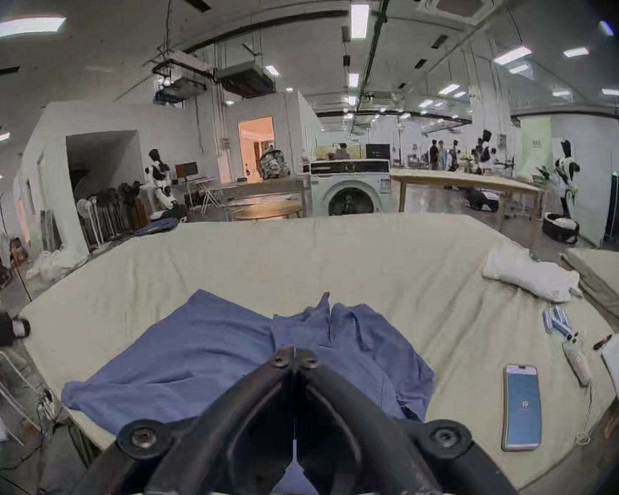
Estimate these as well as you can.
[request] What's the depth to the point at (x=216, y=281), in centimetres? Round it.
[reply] 58cm.
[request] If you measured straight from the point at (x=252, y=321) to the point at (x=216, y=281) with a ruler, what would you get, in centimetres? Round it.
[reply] 23cm.
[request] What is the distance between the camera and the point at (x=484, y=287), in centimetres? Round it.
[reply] 43cm.
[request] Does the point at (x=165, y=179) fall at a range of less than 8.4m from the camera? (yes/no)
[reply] Yes.
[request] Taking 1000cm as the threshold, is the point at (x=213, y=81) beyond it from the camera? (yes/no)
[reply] No.
